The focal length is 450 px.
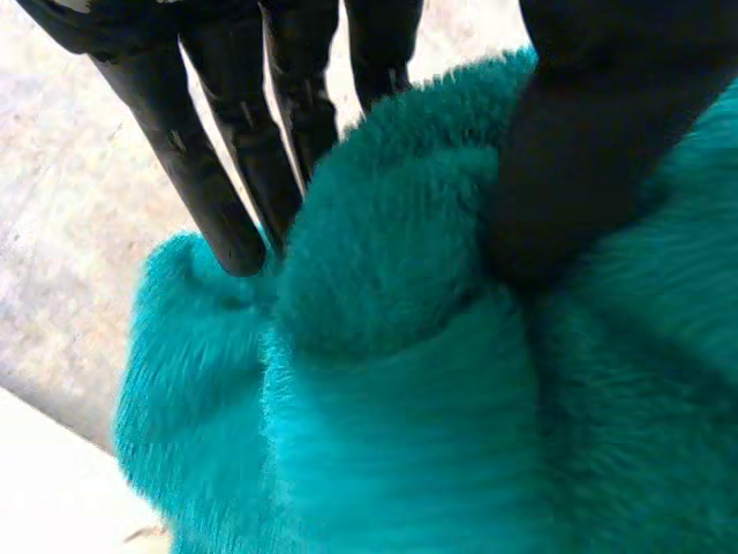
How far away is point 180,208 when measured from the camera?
460 mm

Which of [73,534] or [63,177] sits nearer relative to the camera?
[73,534]

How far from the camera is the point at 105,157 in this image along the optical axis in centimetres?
43.9

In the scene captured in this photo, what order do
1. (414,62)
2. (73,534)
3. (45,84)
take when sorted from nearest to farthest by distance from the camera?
(73,534) → (45,84) → (414,62)

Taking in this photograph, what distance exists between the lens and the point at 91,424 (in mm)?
455

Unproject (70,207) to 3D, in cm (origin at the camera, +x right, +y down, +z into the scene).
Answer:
(-29.0, -7.1, 43.5)

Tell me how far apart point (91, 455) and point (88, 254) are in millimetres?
194

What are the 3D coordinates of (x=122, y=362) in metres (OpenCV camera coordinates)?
(-0.251, 0.083, 0.457)

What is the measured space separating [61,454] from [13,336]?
0.12 meters

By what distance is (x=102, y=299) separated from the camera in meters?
0.45

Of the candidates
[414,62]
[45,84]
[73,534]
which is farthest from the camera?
[414,62]

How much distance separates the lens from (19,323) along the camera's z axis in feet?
1.42

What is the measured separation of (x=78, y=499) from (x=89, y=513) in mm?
15

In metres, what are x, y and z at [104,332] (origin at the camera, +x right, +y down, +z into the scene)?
(-0.267, 0.052, 0.452)

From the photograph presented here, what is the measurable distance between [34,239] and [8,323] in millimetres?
85

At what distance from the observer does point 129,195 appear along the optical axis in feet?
1.47

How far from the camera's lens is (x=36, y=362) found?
439 millimetres

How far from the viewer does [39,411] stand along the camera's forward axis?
0.44 meters

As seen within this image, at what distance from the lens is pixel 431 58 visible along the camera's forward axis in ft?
1.68

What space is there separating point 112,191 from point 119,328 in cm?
13.7

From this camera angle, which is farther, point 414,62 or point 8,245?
point 414,62

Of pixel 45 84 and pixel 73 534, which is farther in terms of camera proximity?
pixel 45 84

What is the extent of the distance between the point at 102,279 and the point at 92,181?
9.6 cm
